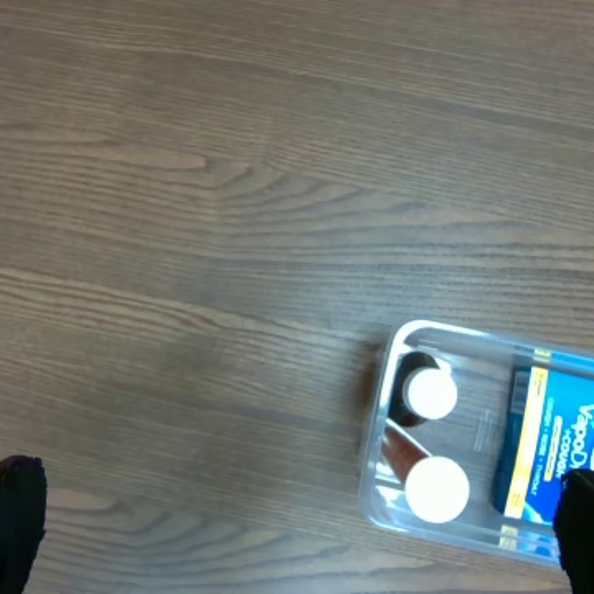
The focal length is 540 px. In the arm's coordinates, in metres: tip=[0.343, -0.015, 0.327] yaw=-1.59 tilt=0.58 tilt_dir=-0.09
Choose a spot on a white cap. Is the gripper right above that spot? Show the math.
White cap: pixel (438, 484)
Going straight down, the gripper lands at: (278, 391)
Error right in the picture ≈ 0.084 m
Error up in the picture ≈ -0.041 m
Picture right, in the arm's axes = (cos(yaw), sin(yaw)) = (cos(-1.59), sin(-1.59)) = (-0.019, -1.000)
Picture up, in the arm's axes = (-sin(yaw), cos(yaw)) = (1.000, -0.019)
Move = error right * picture right + error up * picture up = 0.084 * (-0.019, -1.000) + (-0.041) * (1.000, -0.019) = (-0.043, -0.083) m
Goal = tip + move = (0.343, -0.015) + (-0.043, -0.083) = (0.300, -0.098) m
Distance to move = sqrt((-0.043)^2 + (-0.083)^2) = 0.093 m
Lined up (within 0.02 m)? 0.093 >= 0.02, so no
